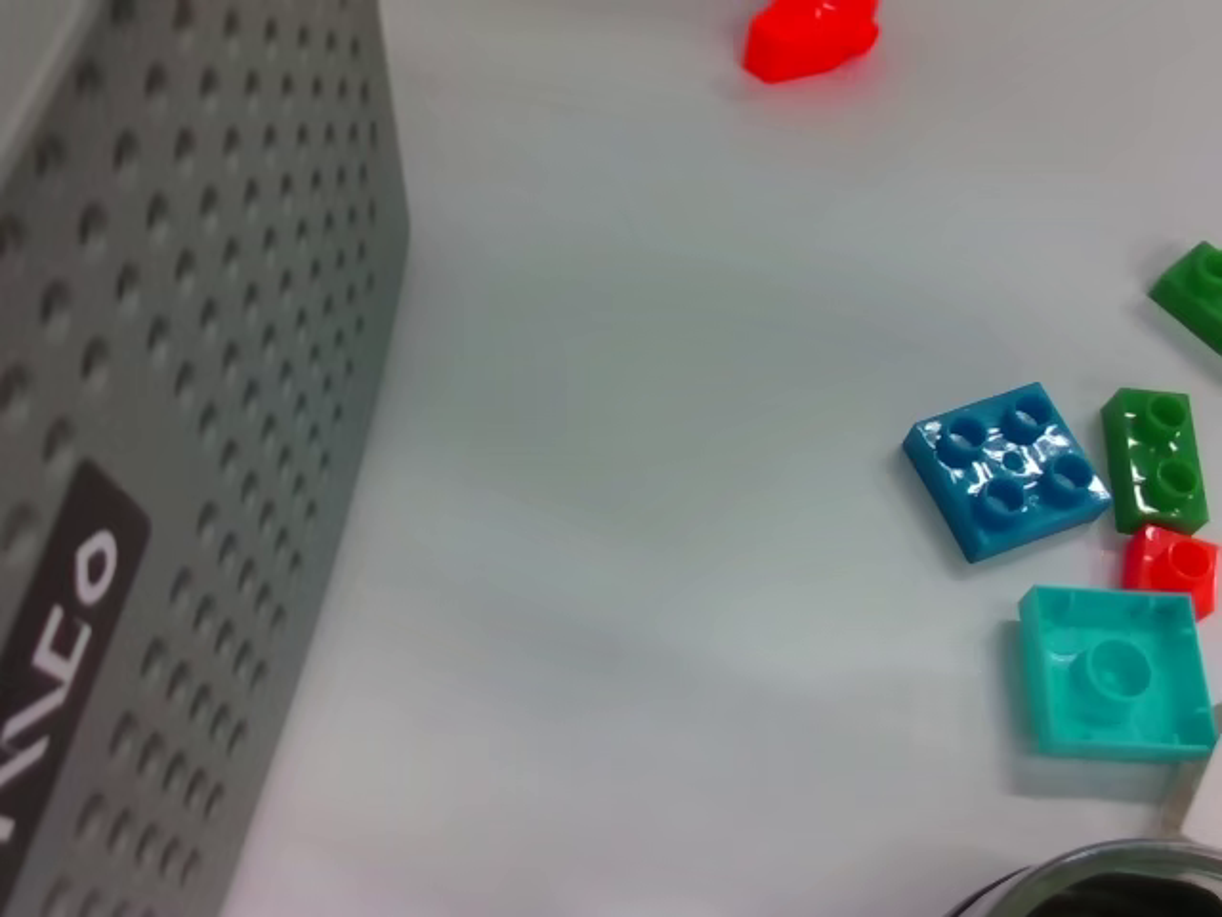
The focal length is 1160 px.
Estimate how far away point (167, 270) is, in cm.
14.0
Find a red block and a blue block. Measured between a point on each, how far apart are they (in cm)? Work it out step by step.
Red block: pixel (799, 37), depth: about 30.2 cm
Blue block: pixel (1003, 467), depth: about 24.8 cm
Offset across the image: about 11.6 cm
Depth offset = 30.2 - 24.8 = 5.4 cm
Total distance = sqrt(offset across the image^2 + depth offset^2) = sqrt(11.6^2 + 5.4^2) = 12.8 cm
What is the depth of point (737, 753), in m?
0.23
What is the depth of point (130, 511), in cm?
13.9
